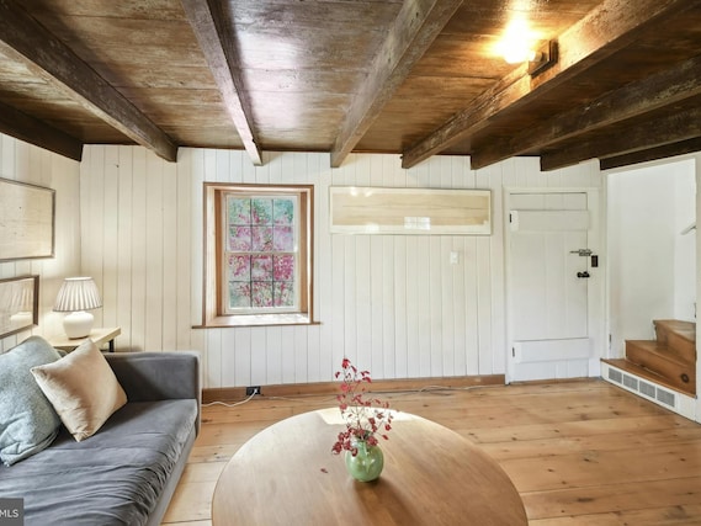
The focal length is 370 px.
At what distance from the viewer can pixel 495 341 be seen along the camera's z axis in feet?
11.9

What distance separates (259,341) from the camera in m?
3.23

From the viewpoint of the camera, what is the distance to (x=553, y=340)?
3.67 metres

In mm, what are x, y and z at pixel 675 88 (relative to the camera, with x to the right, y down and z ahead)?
(1504, -812, 1790)

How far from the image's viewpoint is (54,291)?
2635 millimetres

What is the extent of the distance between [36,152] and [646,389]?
5150 mm

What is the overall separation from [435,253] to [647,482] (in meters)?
2.08

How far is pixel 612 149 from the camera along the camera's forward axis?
9.41 ft

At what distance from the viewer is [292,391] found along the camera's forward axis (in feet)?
10.7

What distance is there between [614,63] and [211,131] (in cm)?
248

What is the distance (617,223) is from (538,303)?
1124 millimetres

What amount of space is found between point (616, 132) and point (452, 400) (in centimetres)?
248

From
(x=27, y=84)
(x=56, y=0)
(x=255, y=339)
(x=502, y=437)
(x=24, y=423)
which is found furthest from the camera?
(x=255, y=339)

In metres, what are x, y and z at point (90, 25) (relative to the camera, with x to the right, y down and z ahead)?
(-1.02, -0.93, 1.39)

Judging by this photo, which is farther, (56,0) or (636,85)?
(636,85)

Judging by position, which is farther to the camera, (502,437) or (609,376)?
(609,376)

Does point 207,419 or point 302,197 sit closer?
point 207,419

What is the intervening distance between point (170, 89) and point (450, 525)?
235 cm

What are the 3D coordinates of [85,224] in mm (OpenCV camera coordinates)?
(-2198, -316, 2943)

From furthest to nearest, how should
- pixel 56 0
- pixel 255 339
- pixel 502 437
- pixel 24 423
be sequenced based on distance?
pixel 255 339 > pixel 502 437 > pixel 24 423 > pixel 56 0

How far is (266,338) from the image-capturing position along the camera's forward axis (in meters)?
3.24

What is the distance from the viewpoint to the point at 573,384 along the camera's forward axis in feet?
12.0

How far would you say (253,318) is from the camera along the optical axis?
338 cm
